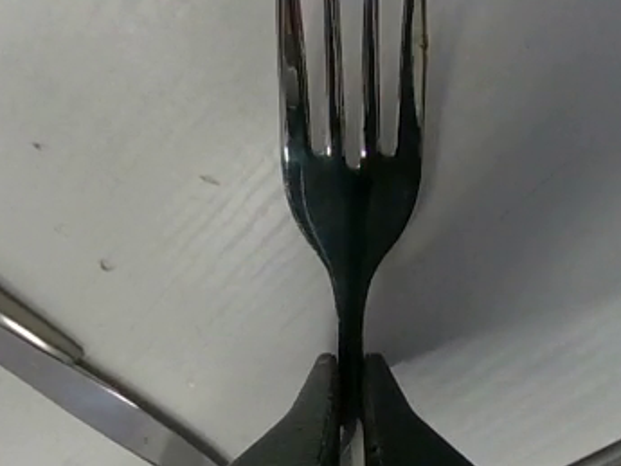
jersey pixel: No jersey in view
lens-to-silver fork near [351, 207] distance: 0.12 meters
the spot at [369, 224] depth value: 0.12 meters
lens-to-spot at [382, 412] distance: 0.11 meters
